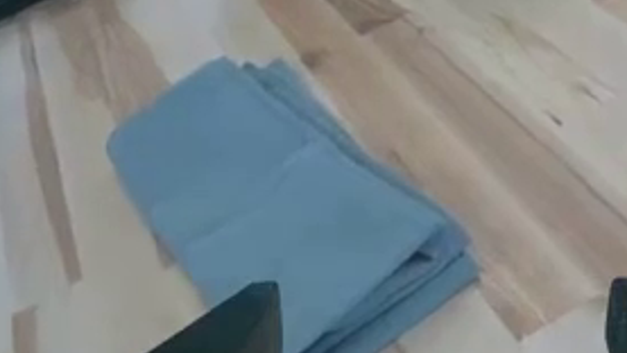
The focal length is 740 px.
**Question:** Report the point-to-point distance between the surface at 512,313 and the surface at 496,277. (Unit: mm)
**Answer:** Best guess: 22 millimeters.

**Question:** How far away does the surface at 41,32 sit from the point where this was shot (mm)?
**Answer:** Depth: 664 millimeters.

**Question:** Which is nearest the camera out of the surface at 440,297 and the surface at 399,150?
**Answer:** The surface at 440,297, it seems.

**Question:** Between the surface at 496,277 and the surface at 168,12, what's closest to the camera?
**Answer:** the surface at 496,277

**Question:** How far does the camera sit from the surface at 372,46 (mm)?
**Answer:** It's about 499 millimeters away.

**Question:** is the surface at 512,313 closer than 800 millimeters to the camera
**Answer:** Yes.

